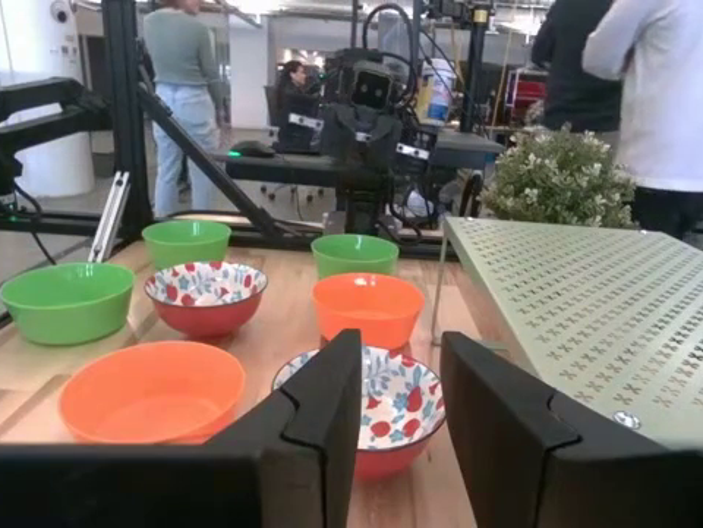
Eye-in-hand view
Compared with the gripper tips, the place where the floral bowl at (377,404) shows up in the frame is lower.
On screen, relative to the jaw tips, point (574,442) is lower.
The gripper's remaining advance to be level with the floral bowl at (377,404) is 21.1 cm.
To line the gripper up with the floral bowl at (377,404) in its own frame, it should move 0.6 cm to the right and 17.2 cm down.
